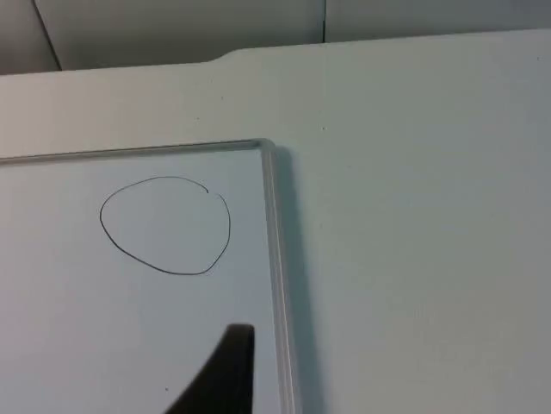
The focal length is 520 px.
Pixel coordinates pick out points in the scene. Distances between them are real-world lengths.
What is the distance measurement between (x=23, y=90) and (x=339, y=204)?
0.461 metres

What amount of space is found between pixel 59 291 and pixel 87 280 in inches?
0.95

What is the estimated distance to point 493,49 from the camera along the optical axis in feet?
2.353

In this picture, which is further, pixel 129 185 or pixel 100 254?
pixel 129 185

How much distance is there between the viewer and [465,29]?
0.756m

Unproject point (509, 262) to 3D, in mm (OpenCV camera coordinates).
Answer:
(208, 36, 471)

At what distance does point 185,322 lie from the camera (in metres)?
0.439

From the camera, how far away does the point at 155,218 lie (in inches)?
20.47

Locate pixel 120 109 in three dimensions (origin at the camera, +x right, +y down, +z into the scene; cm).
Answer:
(-19.3, -14.1, 66.1)

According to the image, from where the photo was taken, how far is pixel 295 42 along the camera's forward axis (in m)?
0.782

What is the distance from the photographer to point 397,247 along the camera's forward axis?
1.600ft

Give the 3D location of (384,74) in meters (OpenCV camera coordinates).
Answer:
(0.143, -0.193, 0.688)

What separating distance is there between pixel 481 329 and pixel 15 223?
1.452 ft

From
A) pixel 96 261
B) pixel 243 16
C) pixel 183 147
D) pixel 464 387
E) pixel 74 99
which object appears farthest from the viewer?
pixel 243 16

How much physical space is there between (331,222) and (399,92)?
9.47 inches

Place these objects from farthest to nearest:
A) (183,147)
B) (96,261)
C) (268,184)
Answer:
1. (183,147)
2. (268,184)
3. (96,261)

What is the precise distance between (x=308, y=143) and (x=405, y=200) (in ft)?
0.439

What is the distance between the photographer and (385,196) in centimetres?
53.4

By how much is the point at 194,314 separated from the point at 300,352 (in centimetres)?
9.6

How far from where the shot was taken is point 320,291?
45.8 cm

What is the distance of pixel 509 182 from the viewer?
0.539 m

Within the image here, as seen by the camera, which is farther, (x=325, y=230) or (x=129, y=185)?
(x=129, y=185)

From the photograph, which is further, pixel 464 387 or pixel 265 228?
pixel 265 228
